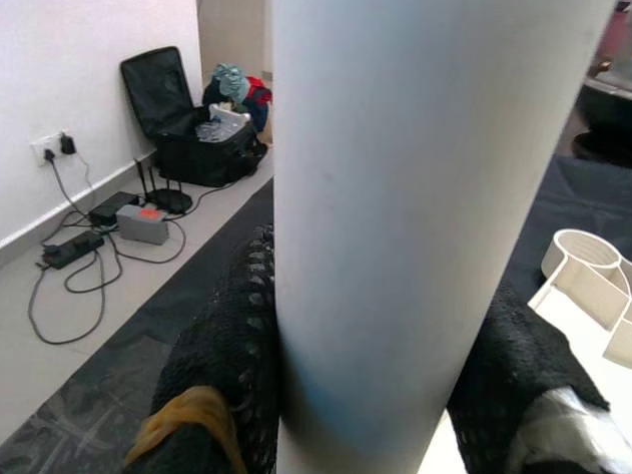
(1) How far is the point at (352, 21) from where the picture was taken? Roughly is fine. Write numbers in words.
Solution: five centimetres
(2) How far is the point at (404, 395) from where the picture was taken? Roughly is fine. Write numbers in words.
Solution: six centimetres
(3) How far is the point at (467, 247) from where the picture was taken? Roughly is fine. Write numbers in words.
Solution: five centimetres
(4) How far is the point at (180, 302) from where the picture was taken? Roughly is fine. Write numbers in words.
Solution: twenty-eight centimetres
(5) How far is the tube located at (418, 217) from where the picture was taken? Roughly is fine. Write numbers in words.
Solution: five centimetres
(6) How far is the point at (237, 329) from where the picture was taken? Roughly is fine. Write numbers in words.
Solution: six centimetres
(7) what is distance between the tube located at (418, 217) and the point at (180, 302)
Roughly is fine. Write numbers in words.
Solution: twenty-five centimetres
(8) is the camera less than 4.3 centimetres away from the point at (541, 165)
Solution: no
